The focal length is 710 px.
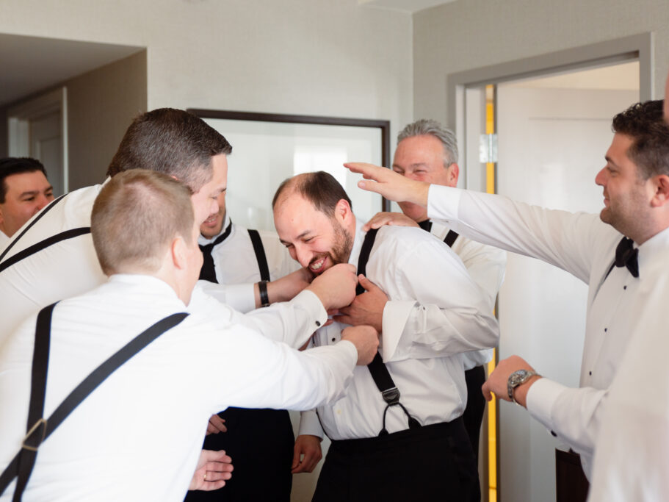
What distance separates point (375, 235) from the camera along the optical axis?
7.17 feet

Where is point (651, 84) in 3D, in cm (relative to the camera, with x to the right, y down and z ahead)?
(129, -68, 287)

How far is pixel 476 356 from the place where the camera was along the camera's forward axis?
2827mm

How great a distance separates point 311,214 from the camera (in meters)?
2.11

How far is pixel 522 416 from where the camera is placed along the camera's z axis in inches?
150

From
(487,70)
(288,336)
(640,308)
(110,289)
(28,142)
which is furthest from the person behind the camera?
(28,142)

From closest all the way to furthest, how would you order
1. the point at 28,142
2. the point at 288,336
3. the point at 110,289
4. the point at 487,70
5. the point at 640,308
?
the point at 640,308, the point at 110,289, the point at 288,336, the point at 487,70, the point at 28,142

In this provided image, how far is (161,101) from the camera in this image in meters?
3.47

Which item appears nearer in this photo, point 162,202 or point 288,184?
point 162,202

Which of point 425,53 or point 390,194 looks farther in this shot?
point 425,53

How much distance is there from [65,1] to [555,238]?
8.23 feet

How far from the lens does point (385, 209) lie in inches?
158

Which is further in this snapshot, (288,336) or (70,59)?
(70,59)

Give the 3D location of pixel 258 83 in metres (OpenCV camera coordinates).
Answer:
(-0.39, -0.87, 3.69)

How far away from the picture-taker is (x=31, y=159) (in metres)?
3.56

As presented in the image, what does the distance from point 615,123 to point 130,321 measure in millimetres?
1215

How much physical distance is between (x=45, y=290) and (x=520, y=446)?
2.90m

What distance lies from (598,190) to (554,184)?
257 mm

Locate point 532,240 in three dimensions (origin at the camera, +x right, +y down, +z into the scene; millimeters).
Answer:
(578, -30, 2065)

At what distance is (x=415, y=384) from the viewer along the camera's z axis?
2020 millimetres

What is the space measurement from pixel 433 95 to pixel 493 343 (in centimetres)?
215

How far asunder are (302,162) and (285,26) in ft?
2.36

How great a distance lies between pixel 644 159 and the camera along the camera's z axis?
1.63 m
